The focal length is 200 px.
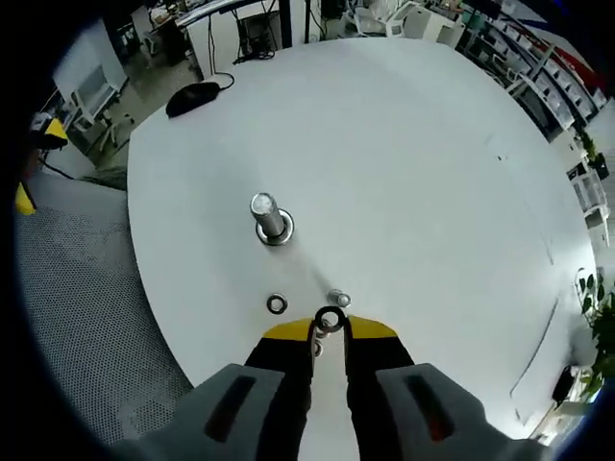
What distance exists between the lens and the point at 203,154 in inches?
9.30

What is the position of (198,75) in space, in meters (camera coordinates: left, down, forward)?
(0.256, -0.331, 0.278)

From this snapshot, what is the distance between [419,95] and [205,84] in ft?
1.353

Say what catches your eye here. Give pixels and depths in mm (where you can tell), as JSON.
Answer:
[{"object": "upright silver threaded stud", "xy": [264, 213], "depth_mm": 142}, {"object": "small dark metal washer", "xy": [330, 320]}]

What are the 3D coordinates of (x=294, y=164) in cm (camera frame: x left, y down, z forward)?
(2.8, -7.8, 23.4)

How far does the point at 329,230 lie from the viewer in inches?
8.39

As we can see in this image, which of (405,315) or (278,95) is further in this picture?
(278,95)

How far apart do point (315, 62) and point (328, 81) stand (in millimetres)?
85

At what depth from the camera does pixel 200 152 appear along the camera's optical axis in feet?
0.778

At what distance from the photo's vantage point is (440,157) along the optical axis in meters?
0.254

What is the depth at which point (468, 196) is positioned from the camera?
0.780 ft

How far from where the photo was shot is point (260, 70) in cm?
30.1

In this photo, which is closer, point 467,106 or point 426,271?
point 426,271

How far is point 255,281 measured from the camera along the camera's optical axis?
19.4 centimetres

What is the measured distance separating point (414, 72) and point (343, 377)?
0.598 meters

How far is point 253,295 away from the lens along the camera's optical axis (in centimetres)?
19.0

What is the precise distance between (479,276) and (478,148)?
24.6 cm
